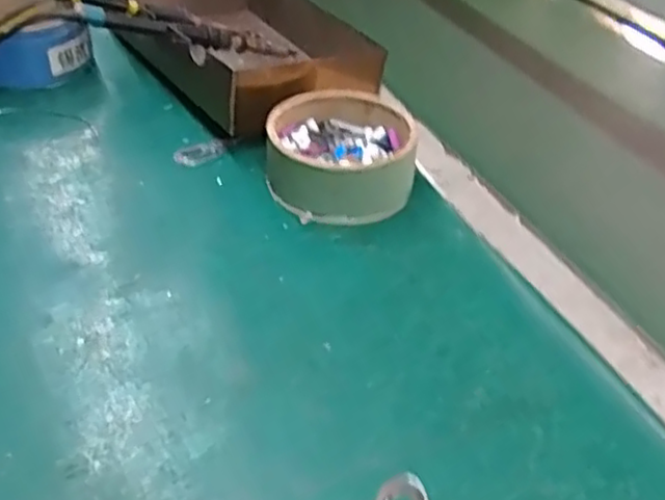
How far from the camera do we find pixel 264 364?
45.1 cm

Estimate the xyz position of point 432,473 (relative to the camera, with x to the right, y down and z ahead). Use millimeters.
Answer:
(55, 121, 394)

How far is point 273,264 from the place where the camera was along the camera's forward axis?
53.2 cm

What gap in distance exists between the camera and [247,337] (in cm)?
47.1

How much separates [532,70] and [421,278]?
16.51 inches

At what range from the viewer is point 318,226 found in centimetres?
57.0

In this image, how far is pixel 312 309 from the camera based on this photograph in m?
0.494

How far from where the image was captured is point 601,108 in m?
0.782

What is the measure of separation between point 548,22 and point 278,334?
86.3 centimetres

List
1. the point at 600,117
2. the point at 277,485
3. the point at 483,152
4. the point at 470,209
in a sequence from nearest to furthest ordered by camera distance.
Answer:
1. the point at 277,485
2. the point at 470,209
3. the point at 600,117
4. the point at 483,152

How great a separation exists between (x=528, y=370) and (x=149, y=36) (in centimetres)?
48.5

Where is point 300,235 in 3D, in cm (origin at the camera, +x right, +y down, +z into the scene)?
(-2.5, -1.1, 56.2)

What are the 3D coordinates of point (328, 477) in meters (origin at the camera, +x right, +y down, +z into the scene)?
(-0.002, 0.122, 0.389)

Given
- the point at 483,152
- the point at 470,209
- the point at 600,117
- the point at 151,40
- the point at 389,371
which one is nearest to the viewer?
the point at 389,371

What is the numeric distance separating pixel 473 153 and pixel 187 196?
0.649 metres

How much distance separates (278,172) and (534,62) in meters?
0.398

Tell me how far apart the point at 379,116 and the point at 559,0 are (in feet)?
2.054

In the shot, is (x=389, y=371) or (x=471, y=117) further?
(x=471, y=117)

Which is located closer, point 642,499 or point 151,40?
point 642,499

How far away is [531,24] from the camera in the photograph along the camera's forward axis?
118.7cm

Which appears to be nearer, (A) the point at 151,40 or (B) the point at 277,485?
(B) the point at 277,485

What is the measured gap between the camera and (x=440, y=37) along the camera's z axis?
1.132m

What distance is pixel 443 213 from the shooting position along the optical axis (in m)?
0.586
